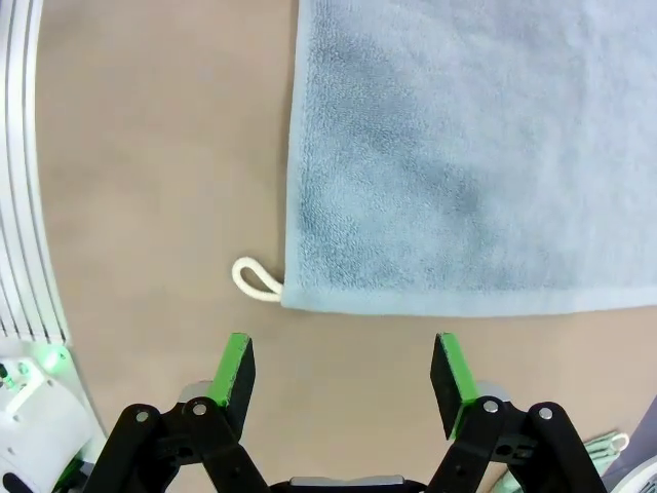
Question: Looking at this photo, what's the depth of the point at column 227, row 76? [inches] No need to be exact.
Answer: Roughly 7 in.

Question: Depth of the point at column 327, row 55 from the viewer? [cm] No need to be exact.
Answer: Roughly 17 cm.

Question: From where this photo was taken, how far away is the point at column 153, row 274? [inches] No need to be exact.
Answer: Roughly 8 in.

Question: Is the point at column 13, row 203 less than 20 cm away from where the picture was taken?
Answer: No.

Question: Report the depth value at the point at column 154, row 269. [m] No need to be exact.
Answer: Roughly 0.20 m.

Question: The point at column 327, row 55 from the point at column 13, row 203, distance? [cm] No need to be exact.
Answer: Roughly 39 cm.

